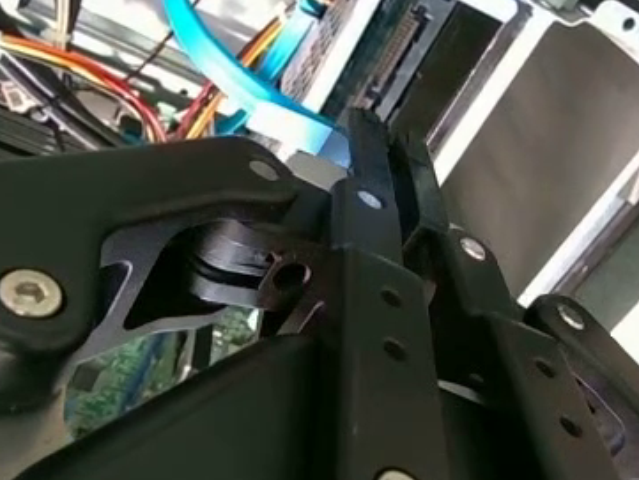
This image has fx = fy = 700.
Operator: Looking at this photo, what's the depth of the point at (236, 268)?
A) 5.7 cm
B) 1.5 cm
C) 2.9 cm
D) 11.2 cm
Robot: D
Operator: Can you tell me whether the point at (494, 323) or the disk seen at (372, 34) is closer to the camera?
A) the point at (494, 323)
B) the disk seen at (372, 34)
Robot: A
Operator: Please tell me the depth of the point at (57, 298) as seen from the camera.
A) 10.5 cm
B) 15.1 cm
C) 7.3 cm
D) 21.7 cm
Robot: C
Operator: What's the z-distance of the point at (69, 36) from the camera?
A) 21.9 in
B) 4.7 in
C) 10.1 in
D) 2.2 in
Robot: C
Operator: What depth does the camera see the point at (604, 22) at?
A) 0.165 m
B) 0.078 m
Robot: A
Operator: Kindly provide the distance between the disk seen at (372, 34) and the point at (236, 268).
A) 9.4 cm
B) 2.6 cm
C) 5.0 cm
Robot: A
